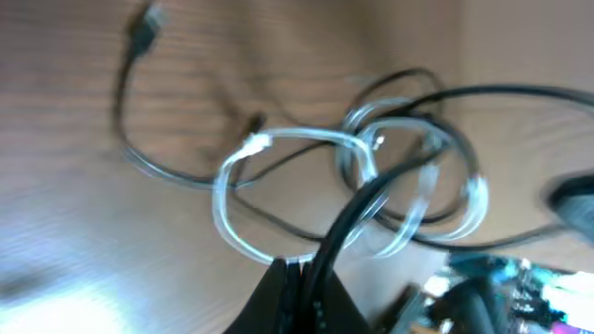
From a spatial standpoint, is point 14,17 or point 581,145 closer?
point 14,17

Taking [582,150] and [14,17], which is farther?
[582,150]

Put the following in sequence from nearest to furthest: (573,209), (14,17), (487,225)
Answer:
1. (573,209)
2. (14,17)
3. (487,225)

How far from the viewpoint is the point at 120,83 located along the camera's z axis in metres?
0.213

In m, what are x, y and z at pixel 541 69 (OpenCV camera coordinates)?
(0.561, -0.225, 0.687)

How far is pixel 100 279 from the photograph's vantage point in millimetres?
214

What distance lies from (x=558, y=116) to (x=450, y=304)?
140.6 centimetres

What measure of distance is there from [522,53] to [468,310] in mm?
1428

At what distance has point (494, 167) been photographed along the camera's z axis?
2.634 ft

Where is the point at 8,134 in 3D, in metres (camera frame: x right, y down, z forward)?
(-0.164, -0.019, 0.173)

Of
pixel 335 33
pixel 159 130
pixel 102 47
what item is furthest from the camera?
pixel 335 33

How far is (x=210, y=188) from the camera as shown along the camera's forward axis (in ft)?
0.896

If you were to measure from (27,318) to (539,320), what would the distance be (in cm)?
256.8

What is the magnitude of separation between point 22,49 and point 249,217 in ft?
0.689

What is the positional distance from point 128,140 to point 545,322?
2577 millimetres

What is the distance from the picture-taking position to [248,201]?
12.07 inches

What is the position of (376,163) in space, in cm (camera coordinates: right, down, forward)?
(12.8, -0.6, 49.4)

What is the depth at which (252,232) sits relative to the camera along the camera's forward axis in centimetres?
31.4

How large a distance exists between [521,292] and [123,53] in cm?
266.2

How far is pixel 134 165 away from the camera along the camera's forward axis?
0.224 metres

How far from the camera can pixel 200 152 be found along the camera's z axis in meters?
0.262

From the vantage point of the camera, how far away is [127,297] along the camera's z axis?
0.751 ft

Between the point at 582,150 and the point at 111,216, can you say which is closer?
the point at 111,216
